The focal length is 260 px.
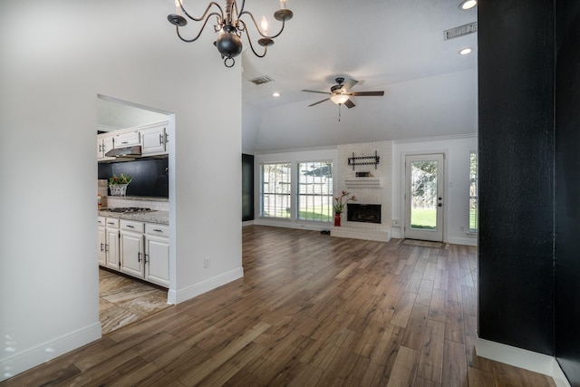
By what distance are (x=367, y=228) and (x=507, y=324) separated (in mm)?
4932

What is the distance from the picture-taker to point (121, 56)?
7.69ft

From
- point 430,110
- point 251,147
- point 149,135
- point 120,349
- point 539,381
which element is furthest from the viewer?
point 251,147

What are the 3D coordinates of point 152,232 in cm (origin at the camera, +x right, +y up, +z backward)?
(-170, -48, -325)

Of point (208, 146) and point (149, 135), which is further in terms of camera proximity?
point (149, 135)

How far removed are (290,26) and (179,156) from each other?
6.65 ft

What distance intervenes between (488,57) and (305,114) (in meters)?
4.87

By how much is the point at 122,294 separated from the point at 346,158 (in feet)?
19.5

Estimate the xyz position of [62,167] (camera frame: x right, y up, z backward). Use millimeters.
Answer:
(-1752, 202, -2018)

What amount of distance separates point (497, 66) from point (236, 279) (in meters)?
3.55

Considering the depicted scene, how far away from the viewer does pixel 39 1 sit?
1.86 metres

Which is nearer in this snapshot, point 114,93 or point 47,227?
point 47,227

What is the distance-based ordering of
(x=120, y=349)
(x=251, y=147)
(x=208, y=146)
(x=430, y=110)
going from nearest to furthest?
(x=120, y=349), (x=208, y=146), (x=430, y=110), (x=251, y=147)

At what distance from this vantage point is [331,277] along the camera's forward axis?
3.79m

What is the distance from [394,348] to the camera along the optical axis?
2135mm

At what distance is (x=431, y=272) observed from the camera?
160 inches

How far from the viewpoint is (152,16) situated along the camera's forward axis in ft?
8.47

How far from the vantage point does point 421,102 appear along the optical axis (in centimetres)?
541

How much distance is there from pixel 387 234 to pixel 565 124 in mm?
4954

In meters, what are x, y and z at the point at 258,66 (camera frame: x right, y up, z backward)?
(-0.51, 2.07, -4.28)

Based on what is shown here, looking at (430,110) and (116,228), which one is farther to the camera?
(430,110)

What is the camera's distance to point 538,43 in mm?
1845

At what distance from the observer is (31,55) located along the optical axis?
184 centimetres
